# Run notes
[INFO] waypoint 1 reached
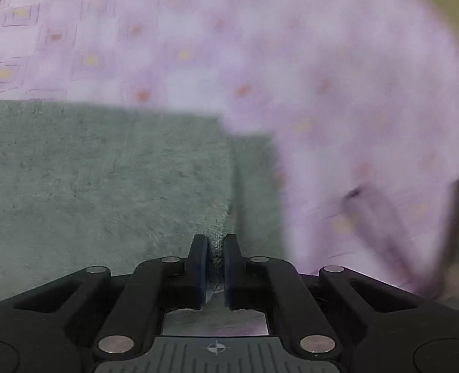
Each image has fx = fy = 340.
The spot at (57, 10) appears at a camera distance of 8.5 inches.
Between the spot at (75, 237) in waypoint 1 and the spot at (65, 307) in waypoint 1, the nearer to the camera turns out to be the spot at (65, 307) in waypoint 1.
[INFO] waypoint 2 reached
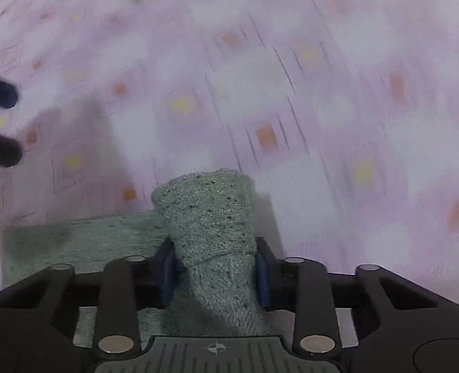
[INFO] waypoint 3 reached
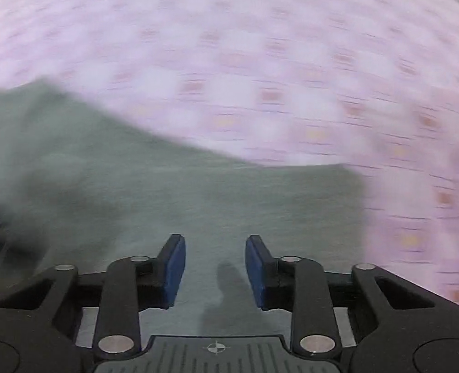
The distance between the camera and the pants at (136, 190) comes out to 9.5 inches.
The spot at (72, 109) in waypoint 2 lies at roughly 9.2 inches from the camera.
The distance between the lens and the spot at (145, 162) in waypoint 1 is 6.4 inches.
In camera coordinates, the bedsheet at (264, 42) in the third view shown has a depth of 14.0 inches.
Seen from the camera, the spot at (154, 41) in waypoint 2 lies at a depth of 9.2 inches.
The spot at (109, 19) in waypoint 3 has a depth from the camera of 15.8 inches.
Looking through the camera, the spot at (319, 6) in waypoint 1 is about 13.2 inches away.
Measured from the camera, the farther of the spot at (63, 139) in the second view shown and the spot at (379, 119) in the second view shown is the spot at (63, 139) in the second view shown.
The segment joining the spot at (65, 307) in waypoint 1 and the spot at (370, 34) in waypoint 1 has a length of 15.3 inches.
